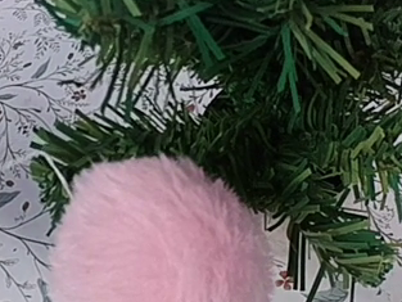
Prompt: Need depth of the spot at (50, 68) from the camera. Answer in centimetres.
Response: 41.6 centimetres from the camera.

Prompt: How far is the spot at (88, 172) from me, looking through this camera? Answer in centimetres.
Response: The spot at (88, 172) sits about 9.1 centimetres away.

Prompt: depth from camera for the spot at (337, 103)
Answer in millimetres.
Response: Somewhere near 122 millimetres.

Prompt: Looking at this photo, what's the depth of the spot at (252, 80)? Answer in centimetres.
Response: About 12.3 centimetres.

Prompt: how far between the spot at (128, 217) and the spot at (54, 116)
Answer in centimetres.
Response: Just about 31.9 centimetres.

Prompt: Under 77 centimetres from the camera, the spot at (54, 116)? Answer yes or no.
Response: Yes.

